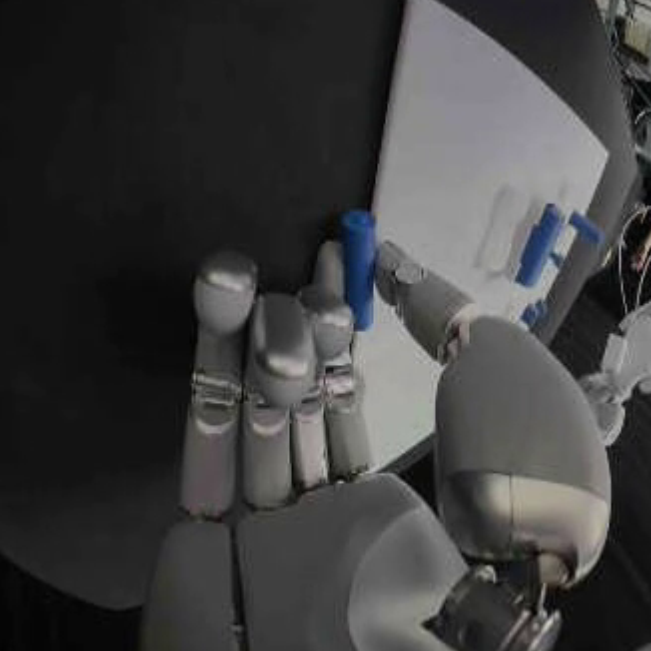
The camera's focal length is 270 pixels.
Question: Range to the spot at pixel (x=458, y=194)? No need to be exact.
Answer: 15 centimetres

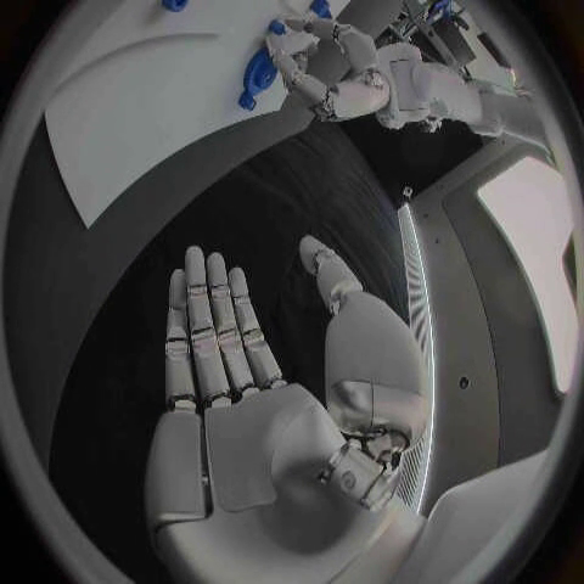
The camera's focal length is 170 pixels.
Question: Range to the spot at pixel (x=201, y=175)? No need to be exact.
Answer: 23 centimetres

